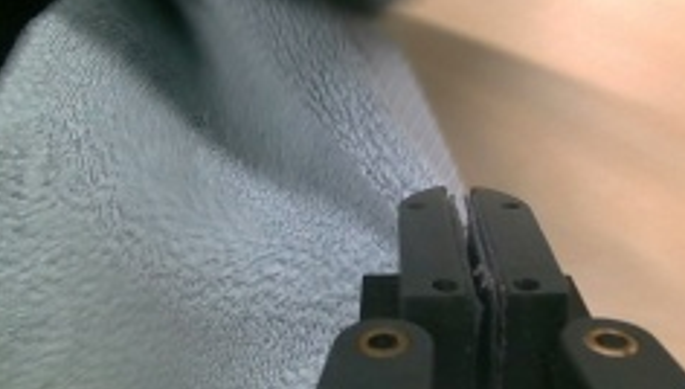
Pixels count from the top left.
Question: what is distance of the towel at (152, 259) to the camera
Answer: about 17.6 centimetres

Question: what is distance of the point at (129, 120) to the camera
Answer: about 20.0 centimetres

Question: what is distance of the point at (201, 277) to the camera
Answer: about 17.1 centimetres

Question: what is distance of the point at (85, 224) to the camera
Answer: about 18.2 centimetres

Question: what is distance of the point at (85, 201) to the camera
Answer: about 18.6 centimetres

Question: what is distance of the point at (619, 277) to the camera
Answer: about 17.2 centimetres

